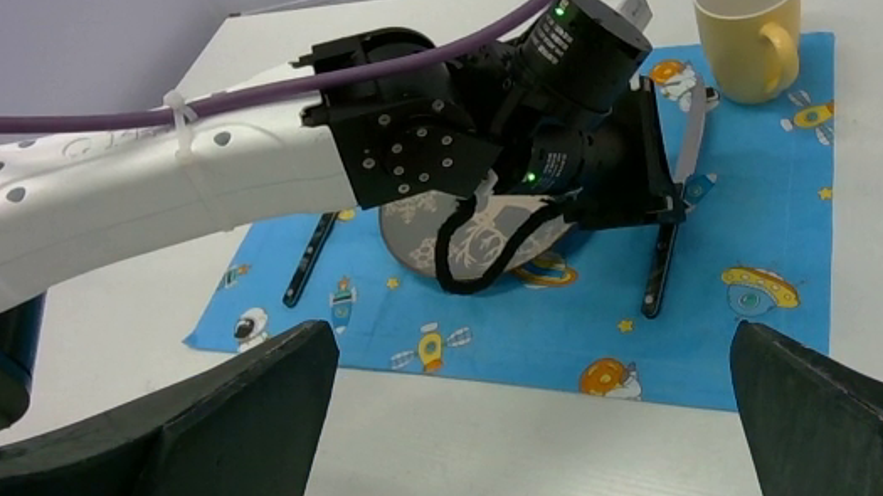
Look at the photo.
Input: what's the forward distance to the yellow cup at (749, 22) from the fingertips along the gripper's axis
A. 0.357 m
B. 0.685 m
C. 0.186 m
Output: A. 0.357 m
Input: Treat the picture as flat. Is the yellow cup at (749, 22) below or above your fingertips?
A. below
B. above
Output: B. above
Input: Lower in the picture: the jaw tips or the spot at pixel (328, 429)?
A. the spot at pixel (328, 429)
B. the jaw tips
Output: A. the spot at pixel (328, 429)
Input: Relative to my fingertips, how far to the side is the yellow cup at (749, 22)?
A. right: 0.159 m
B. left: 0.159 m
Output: A. right: 0.159 m
